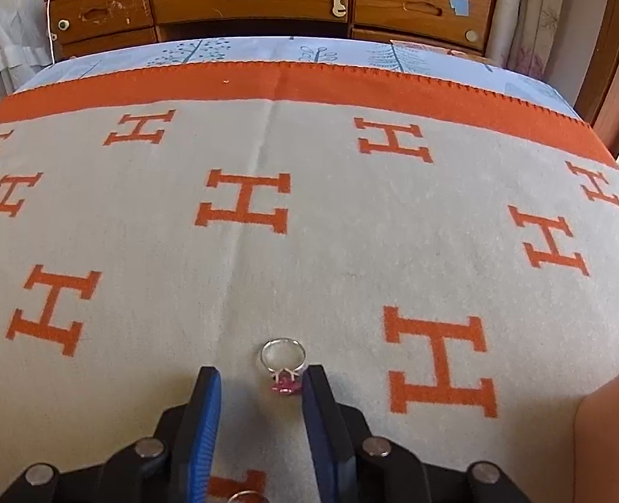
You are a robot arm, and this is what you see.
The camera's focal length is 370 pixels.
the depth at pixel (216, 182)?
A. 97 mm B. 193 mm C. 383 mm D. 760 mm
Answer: B.
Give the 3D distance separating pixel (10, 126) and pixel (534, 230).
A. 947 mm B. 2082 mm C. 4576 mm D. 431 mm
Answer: D.
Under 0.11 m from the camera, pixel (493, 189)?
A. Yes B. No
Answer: B.
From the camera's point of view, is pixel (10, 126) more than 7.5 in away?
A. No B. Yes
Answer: B.
